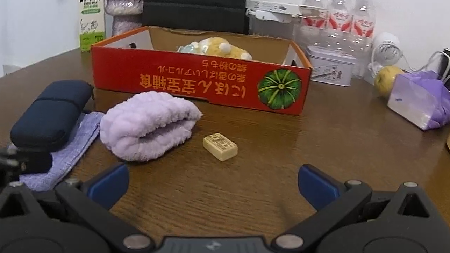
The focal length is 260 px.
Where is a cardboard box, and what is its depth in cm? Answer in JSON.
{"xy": [136, 61], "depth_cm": 35.6}
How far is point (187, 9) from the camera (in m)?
0.561
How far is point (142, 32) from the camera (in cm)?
53.2
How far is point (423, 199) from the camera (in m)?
0.064
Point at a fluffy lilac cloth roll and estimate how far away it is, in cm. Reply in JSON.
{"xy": [152, 122], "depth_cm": 22.4}
